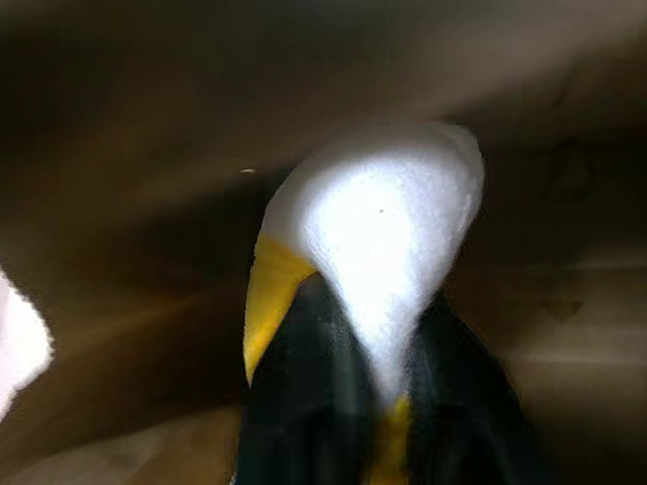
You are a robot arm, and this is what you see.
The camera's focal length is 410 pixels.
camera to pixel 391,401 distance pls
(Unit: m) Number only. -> 0.065
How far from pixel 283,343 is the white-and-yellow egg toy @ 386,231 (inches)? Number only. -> 1.0
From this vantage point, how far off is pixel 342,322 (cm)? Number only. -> 6.6
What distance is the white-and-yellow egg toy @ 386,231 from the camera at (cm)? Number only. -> 6.7
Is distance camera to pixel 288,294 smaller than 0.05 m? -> no
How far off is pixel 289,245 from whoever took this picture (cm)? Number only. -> 8.0
